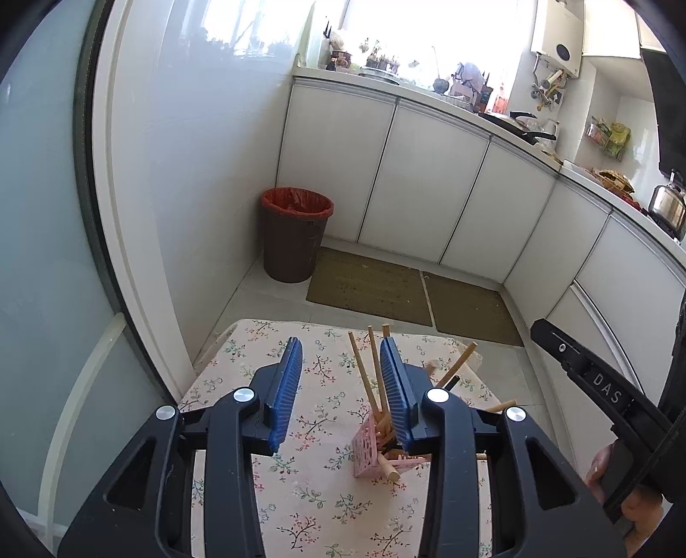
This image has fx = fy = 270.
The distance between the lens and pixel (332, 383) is 0.42 m.
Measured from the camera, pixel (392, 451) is 0.29 m away.
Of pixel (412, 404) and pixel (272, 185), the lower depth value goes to pixel (412, 404).
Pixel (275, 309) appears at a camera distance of 0.88 m.
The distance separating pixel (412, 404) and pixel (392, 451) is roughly 0.28 m.
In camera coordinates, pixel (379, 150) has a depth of 0.93 m.
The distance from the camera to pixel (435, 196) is 1.01 m.
